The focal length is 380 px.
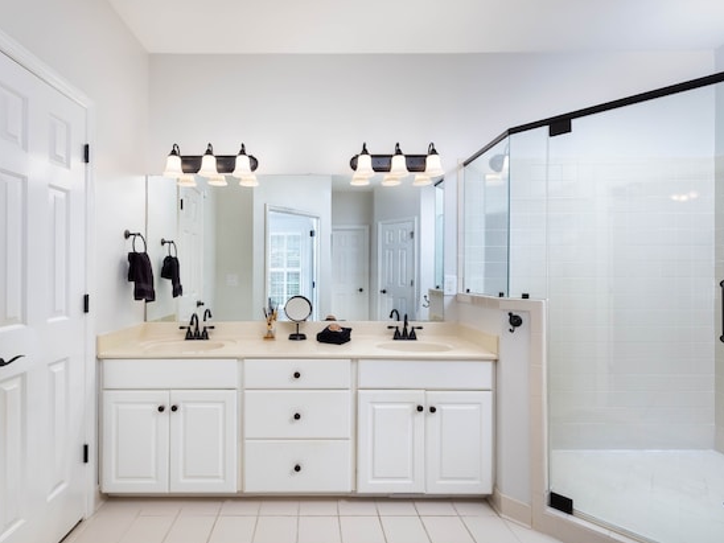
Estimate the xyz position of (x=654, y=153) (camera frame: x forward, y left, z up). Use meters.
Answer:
(2.29, -1.70, 0.68)

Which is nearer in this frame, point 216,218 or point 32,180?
point 32,180

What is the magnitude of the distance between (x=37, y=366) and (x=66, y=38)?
1.48 m

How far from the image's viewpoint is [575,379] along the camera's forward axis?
2215 mm

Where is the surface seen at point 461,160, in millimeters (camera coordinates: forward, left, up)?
(2624, -670, 748)

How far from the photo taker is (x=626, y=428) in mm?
2321

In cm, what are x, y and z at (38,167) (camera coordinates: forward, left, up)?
(157, 135, 43)

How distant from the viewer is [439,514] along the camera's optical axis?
6.58 ft

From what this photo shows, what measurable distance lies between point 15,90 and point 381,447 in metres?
2.24

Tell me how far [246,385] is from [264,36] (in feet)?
6.80

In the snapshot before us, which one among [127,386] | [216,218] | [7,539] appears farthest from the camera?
[216,218]

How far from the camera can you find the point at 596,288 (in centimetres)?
233

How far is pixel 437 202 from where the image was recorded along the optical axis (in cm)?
263

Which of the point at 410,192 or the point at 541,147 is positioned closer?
the point at 541,147

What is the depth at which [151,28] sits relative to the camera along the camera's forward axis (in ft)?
7.44

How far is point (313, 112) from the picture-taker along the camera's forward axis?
258 cm

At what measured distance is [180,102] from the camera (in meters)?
2.52

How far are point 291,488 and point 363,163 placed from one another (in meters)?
1.93

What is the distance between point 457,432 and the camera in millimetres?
2044

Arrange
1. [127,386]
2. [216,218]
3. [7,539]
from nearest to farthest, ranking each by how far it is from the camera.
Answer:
[7,539] < [127,386] < [216,218]

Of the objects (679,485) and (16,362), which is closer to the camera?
(16,362)

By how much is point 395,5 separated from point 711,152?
1945 mm

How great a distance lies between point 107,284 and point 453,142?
2.29m
